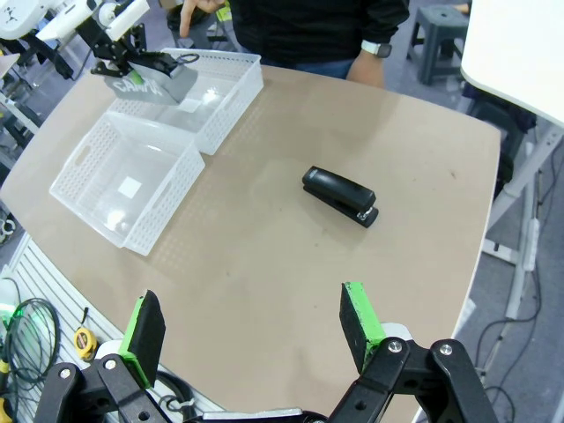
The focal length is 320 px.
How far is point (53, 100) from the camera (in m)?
2.441
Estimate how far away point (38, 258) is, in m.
0.749
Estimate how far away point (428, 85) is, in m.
1.686
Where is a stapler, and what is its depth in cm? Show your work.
Location: (340, 196)
Opposite edges: (306, 171), (377, 214)
Apparent size = √((377 − 306)² + (214 − 171)²) = 83 px
Physical size ≈ 11.9 cm
Distance from the camera = focal length × physical size ÷ apparent size = 320 × 11.9 ÷ 83 = 45.9 cm
